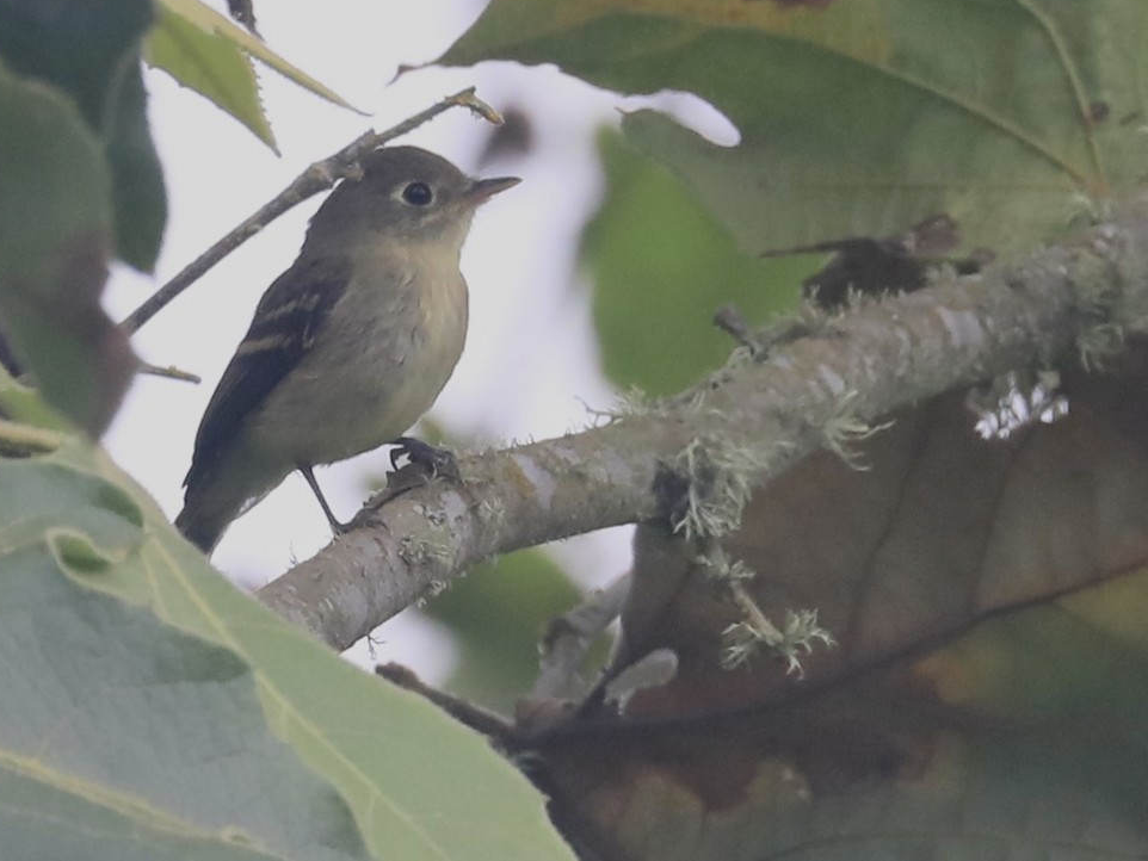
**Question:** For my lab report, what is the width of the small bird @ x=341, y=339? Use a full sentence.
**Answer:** Measured across, the small bird @ x=341, y=339 comes to 0.046 m.

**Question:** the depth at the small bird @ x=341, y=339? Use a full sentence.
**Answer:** The distance from the camera to the small bird @ x=341, y=339 comes out to 0.583 m.

